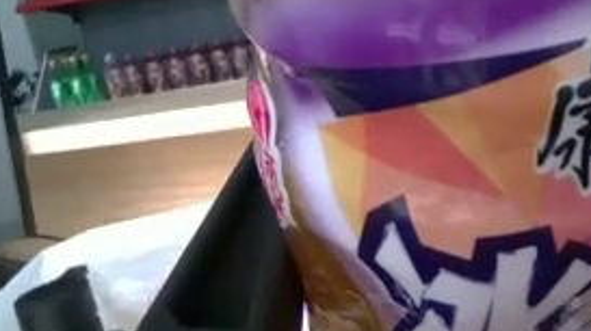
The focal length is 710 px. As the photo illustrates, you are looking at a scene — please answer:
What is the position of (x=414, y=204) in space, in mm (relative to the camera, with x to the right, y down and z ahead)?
(13, 4, 78)

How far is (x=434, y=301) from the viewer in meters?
0.083

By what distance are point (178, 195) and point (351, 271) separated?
64.7 centimetres

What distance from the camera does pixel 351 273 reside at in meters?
0.088

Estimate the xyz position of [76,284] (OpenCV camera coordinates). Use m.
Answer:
(-0.106, 0.059, 0.379)

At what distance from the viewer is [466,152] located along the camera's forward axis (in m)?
0.073

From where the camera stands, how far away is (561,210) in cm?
7.5

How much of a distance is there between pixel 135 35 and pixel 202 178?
5.714ft

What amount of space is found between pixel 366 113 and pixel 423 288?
0.022 metres

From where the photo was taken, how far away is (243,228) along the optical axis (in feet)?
0.344

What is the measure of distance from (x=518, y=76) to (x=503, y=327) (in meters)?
0.032

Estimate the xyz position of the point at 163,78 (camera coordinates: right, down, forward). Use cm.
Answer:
(-39.9, -27.3, 231.3)

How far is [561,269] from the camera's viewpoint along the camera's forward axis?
78 mm

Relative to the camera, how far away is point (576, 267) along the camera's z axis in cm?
7.8

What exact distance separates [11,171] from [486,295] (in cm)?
63.4

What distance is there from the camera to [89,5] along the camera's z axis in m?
2.367

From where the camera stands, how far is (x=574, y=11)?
6.3 cm

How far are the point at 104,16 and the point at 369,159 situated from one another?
2407 millimetres
